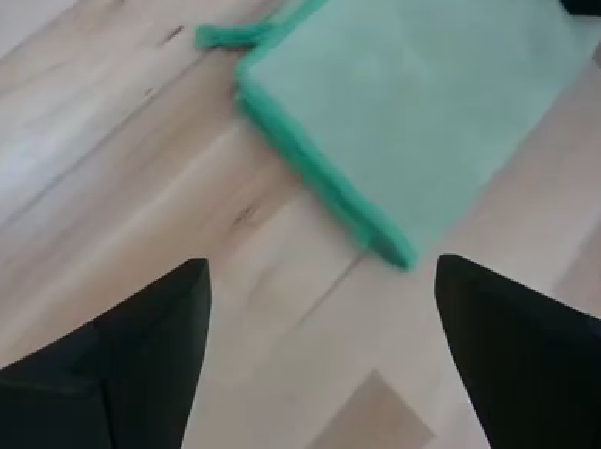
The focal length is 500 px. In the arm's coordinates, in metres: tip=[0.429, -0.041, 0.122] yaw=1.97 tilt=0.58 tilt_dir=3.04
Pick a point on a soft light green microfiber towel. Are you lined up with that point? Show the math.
Soft light green microfiber towel: pixel (413, 64)
Spot straight below the gripper: (216, 274)
Gap right in the picture ~ 0.098 m
Gap up in the picture ~ 0.106 m
Picture right, in the arm's axes = (cos(yaw), sin(yaw)) = (cos(1.97), sin(1.97)) = (-0.389, 0.921)
Picture up, in the arm's axes = (-sin(yaw), cos(yaw)) = (-0.921, -0.389)
Move = gap right * picture right + gap up * picture up = 0.098 * (-0.389, 0.921) + 0.106 * (-0.921, -0.389) = (-0.136, 0.049) m
New position = tip + move = (0.429, -0.041) + (-0.136, 0.049) = (0.293, 0.008) m
Length of the move = sqrt((-0.136)**2 + 0.049**2) = 0.145 m
Lined up (within 0.02 m)? 0.145 >= 0.02, so no
